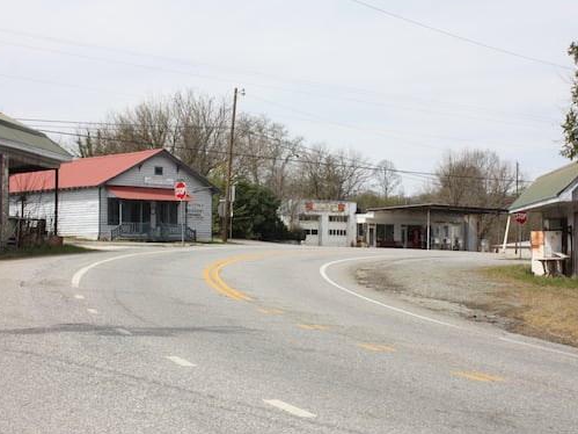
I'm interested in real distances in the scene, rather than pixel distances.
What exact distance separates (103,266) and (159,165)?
27.6 metres

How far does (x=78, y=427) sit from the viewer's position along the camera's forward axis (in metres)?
4.90

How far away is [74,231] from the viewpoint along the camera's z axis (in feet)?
143

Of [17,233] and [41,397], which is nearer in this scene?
[41,397]

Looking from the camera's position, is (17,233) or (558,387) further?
(17,233)

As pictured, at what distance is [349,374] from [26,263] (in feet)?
47.5

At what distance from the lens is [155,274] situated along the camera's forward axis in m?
17.4

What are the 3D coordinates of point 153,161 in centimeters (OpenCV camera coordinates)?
(-914, -371, 4542)

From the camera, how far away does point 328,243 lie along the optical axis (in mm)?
69367

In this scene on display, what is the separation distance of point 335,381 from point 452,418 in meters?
1.42

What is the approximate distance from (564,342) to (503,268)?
1638 cm

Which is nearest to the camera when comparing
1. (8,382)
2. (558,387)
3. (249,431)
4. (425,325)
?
(249,431)

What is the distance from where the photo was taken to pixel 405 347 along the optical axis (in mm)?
9028

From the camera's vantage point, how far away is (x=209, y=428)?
4962mm

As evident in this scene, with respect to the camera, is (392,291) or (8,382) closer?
(8,382)

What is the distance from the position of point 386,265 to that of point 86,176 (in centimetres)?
2529

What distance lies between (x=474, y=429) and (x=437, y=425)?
28 cm

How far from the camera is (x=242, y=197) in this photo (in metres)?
59.0

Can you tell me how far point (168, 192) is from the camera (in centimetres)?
4564

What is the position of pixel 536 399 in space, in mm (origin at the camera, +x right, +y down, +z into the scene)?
(2379, 1752, 6509)

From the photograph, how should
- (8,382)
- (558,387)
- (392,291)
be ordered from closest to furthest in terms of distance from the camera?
(8,382) → (558,387) → (392,291)

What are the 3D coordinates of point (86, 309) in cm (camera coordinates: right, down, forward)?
(-321, 146, 1064)

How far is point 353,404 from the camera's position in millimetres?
5852
